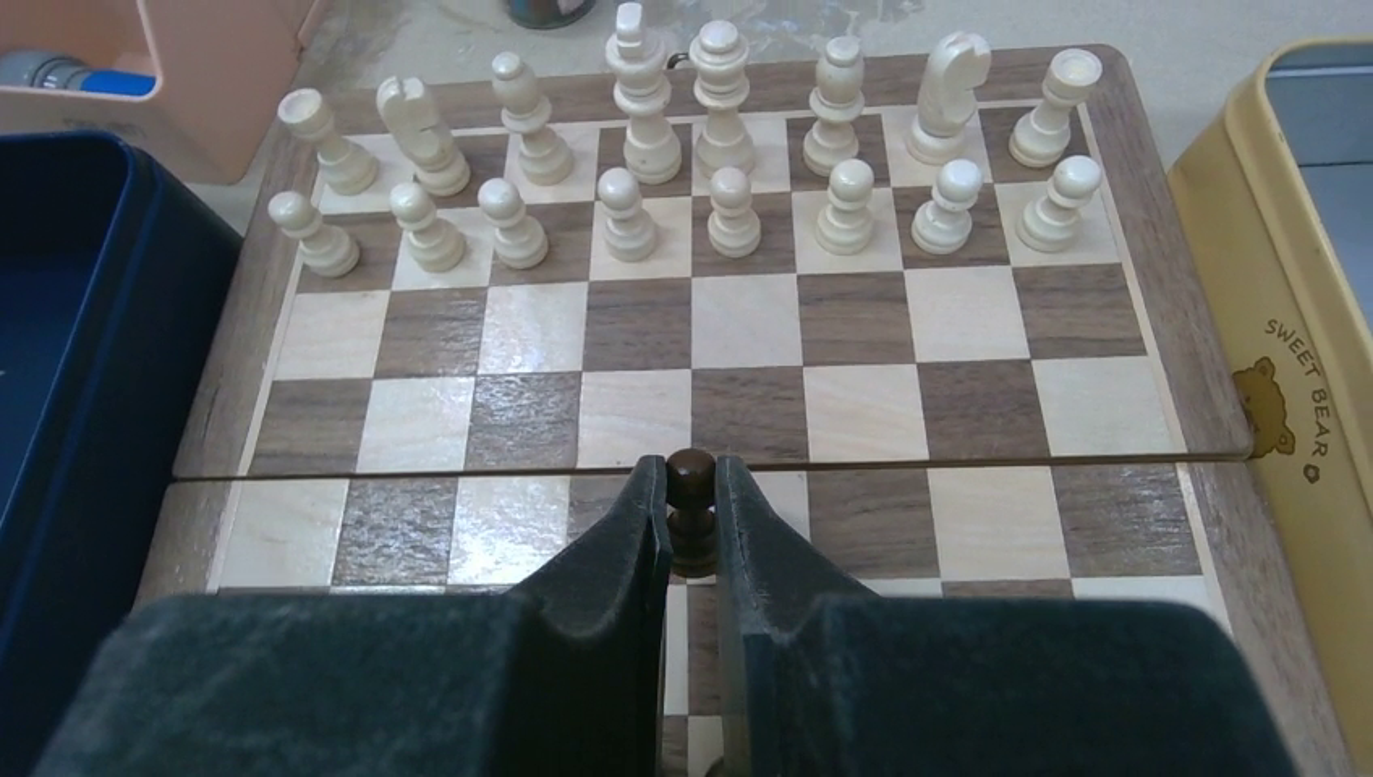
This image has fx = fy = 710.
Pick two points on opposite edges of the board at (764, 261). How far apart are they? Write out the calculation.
Real span ≈ 28.2 cm
Opposite edges: (241, 273), (1186, 253)
Apparent span = √((1186 − 241)² + (273 − 253)²) = 945 px
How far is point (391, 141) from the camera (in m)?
0.236
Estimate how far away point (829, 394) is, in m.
0.189
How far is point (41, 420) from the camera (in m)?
0.166
